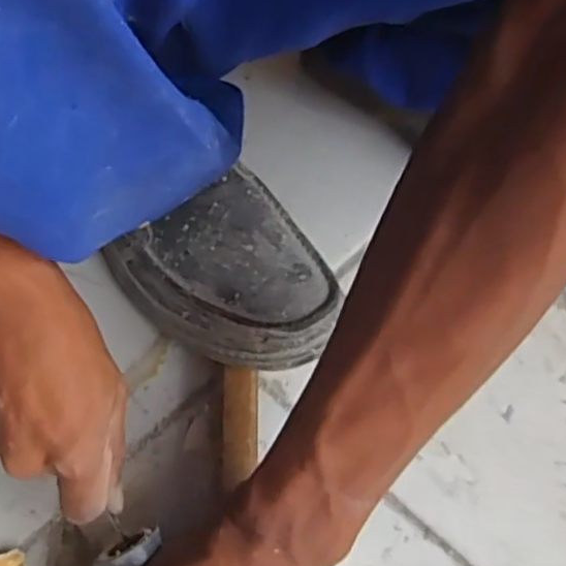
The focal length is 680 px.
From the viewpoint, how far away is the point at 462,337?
0.826 ft

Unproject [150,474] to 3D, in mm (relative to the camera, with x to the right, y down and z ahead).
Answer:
(-75, 109, 374)

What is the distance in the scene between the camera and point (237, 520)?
289 millimetres

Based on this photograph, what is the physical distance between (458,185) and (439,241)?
0.02 meters

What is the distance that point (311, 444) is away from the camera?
0.28 meters

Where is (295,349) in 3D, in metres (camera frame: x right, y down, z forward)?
(0.005, 0.037, 0.377)

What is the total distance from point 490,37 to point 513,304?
88 mm

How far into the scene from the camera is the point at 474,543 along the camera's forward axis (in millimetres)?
376

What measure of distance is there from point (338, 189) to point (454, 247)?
0.925 feet

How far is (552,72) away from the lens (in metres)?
0.22

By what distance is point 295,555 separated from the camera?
28.8cm

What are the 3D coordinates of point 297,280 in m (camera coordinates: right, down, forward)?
(0.006, -0.001, 0.391)

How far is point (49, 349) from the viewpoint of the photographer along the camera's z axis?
27.1 cm

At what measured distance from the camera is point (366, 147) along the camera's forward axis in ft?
1.73

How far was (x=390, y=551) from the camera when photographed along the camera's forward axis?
36.8 cm

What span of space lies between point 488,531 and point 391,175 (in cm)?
24.7

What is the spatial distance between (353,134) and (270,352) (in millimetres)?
221
